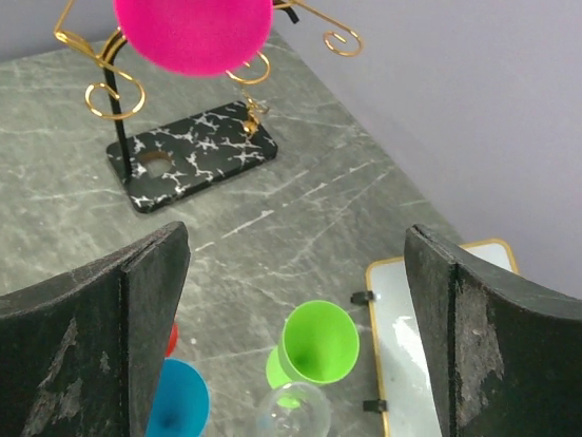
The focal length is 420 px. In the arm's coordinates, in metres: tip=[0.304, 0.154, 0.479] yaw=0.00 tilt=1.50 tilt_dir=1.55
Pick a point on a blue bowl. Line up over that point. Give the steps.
Blue bowl: pixel (181, 405)
Going straight down, the gripper lands at: (230, 400)
Offset right in the image ~ -0.054 m
Offset up in the image ~ -0.018 m
Image right, in the arm's axes = (cos(yaw), sin(yaw)) = (cos(0.00), sin(0.00)) = (1.000, 0.000)
Image up, in the arm's axes = (-sin(yaw), cos(yaw)) = (0.000, 1.000)
Move = offset right * image right + offset up * image up = -0.054 * (1.000, 0.000) + (-0.018) * (0.000, 1.000) = (-0.054, -0.018) m
New position = tip + move = (0.304, 0.154) + (-0.054, -0.018) = (0.250, 0.136) m
Length of the move = sqrt((-0.054)**2 + (-0.018)**2) = 0.057 m
Lined up before the move (within 0.02 m)? 0.057 >= 0.02, so no
